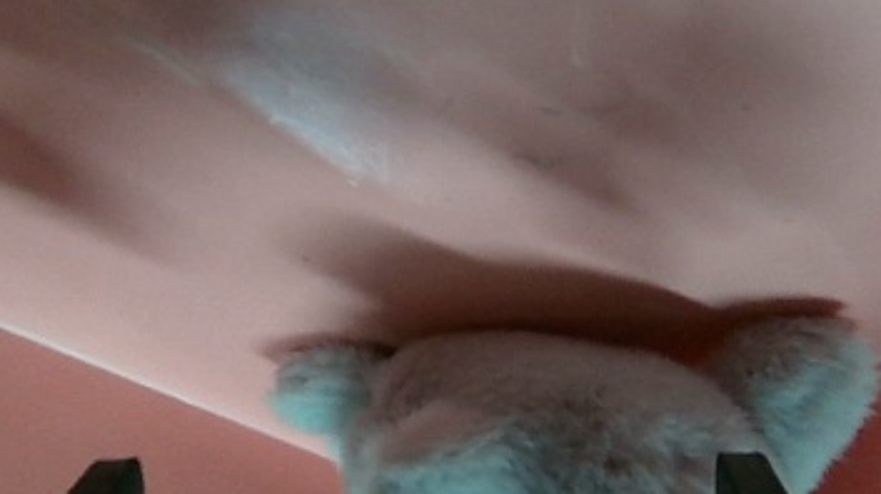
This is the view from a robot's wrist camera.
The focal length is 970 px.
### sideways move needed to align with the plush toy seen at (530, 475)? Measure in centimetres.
Right by 1.7 cm

